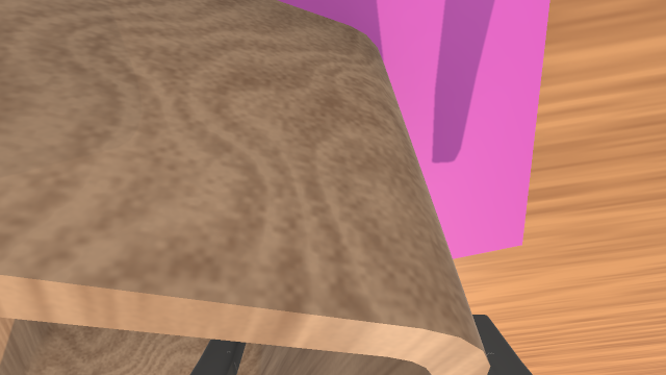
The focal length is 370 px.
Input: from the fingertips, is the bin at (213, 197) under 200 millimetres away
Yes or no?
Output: yes
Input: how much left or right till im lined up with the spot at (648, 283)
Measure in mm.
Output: The lateral move that lines the hand up with the spot at (648, 283) is 158 millimetres right.
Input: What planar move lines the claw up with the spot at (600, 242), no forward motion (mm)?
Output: To face the spot at (600, 242) head-on, the hand should translate 113 millimetres right and 6 millimetres up.
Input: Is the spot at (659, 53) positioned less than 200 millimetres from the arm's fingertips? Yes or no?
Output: yes
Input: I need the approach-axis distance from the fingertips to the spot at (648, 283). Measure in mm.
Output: The approach depth from the fingertips to the spot at (648, 283) is about 63 millimetres.
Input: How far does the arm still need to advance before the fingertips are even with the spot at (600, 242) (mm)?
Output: For the fingertips to be even with the spot at (600, 242), the arm must advance 47 millimetres.
